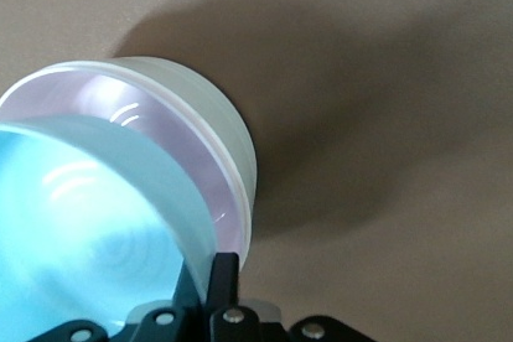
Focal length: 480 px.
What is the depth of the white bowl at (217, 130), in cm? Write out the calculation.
Physical size: about 10.7 cm
Edges: (46, 68), (255, 190)
Size in the image = sqrt((255 - 46)^2 + (190 - 68)^2) = 242 px
Depth = focal length * physical size / size in the image = 480 * 10.7 / 242 = 21.2 cm
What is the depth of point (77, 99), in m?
0.218
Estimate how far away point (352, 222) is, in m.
0.221
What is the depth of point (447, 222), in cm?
20.7
